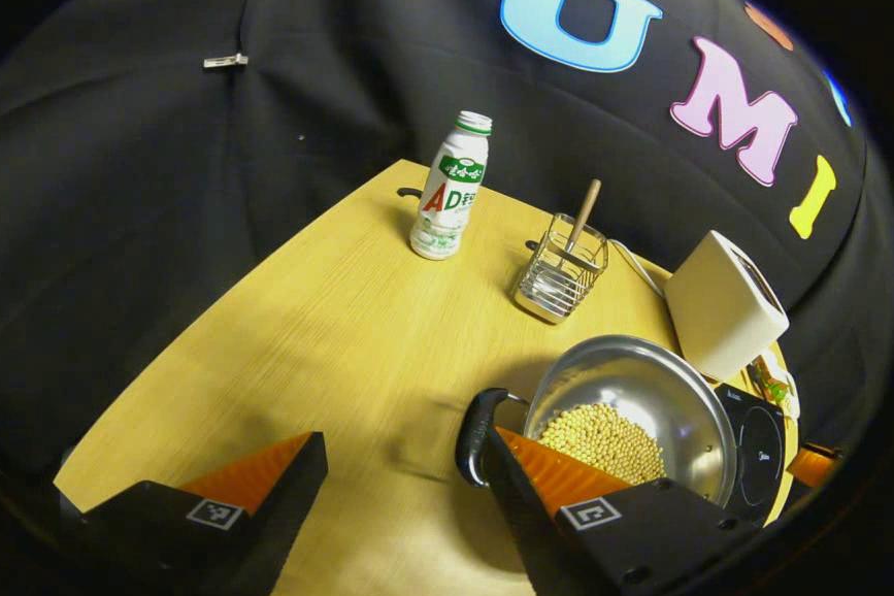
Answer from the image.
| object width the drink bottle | 0.054 m |
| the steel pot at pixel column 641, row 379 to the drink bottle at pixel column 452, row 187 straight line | 0.310 m |
